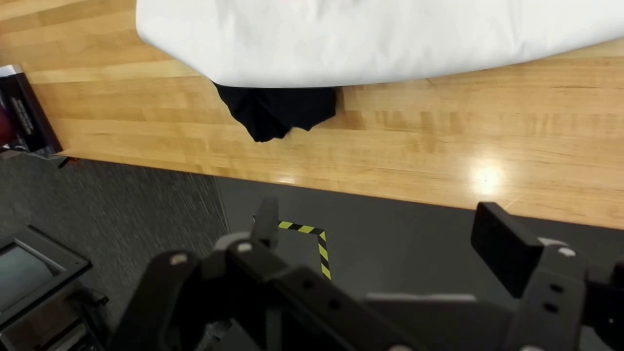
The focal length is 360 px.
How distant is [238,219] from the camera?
7.216 ft

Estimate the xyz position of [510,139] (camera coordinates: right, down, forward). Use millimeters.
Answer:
(213, -38, 387)

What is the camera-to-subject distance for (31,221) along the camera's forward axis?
3790 millimetres

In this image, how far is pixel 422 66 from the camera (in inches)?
13.83

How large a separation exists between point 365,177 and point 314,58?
18.4cm

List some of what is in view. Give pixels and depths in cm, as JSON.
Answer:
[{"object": "black cloth", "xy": [282, 112], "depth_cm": 45.1}, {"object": "white cloth", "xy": [341, 43], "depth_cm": 36.8}]

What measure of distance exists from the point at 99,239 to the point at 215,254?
3.638 m

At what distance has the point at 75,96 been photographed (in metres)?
0.712

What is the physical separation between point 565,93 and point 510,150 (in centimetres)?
7.5

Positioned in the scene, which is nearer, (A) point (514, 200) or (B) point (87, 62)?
(A) point (514, 200)

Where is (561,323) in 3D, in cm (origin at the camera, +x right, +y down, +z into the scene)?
(5.5, 3.3, 7.9)

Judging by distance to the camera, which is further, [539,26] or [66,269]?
[66,269]

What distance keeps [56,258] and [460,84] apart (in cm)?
430.0

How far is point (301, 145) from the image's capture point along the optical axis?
51.6 centimetres

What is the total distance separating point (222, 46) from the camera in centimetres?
39.5

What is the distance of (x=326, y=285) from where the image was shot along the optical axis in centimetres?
9.0

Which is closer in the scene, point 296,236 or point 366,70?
point 366,70

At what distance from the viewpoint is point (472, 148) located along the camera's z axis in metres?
0.410
